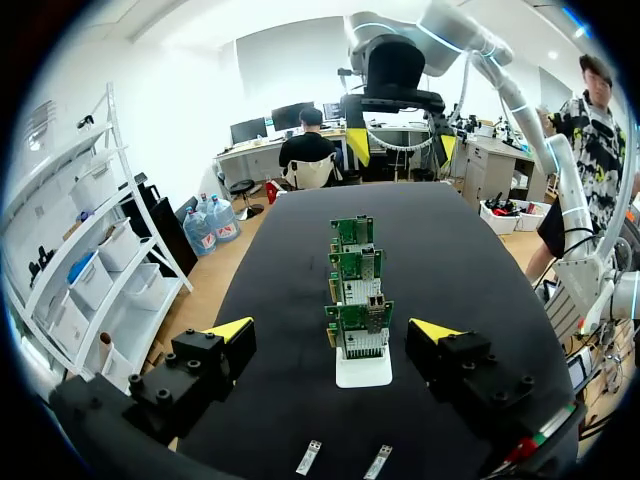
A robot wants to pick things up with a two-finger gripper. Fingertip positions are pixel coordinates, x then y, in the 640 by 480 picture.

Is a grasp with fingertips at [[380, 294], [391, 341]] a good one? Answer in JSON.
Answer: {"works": true}

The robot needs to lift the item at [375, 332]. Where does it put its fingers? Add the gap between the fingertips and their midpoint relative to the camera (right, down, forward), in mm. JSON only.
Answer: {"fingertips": [[315, 322], [403, 313]], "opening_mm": 90, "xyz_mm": [30, 74, 199]}

